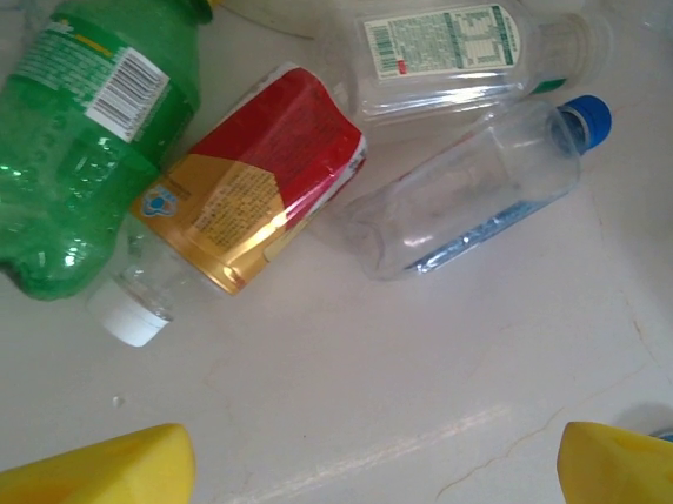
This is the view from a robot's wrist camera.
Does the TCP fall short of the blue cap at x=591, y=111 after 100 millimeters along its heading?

Yep

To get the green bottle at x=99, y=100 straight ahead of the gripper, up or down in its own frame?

up

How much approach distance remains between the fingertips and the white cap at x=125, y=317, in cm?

9

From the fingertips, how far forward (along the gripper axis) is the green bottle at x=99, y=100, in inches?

4

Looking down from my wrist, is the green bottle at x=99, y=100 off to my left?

Yep

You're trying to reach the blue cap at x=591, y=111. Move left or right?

right

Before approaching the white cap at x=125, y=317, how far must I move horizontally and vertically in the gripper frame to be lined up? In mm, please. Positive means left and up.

(98, -22)

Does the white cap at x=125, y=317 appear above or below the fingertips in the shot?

Above

